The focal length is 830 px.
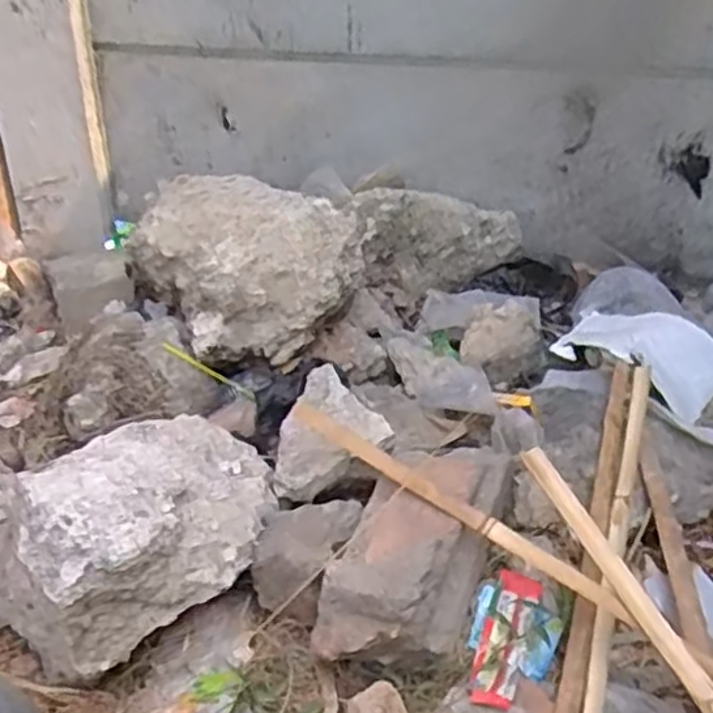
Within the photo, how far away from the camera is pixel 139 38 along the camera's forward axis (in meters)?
1.475

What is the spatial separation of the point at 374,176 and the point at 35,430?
752mm

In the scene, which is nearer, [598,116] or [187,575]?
[187,575]

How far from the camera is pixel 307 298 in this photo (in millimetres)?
1231

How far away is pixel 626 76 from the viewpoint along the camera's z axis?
1.460 metres

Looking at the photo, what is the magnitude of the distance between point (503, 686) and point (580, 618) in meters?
0.142

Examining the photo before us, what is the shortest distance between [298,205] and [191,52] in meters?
0.382

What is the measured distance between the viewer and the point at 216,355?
1240 millimetres

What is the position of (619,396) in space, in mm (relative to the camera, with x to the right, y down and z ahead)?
(400, 63, 1258)

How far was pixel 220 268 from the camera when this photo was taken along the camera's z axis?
1238mm

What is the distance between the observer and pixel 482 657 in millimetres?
953

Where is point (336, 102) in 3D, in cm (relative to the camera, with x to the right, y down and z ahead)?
(-3.7, -45.4, 154.4)

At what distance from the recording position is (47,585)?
0.818 metres

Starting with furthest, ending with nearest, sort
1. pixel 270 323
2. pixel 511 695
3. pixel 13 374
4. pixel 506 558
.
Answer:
pixel 13 374 → pixel 270 323 → pixel 506 558 → pixel 511 695

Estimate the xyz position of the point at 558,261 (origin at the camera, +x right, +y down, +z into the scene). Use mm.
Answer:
(375, -171, 1559)

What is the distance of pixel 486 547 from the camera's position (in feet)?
3.421

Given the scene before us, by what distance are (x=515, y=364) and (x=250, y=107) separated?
66.9cm

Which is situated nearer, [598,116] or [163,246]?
[163,246]

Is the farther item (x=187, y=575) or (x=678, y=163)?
(x=678, y=163)

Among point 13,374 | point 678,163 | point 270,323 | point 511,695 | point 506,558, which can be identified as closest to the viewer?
point 511,695

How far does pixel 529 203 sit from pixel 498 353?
39.2 centimetres

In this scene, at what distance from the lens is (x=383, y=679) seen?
2.988ft

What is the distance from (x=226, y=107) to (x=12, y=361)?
588 millimetres
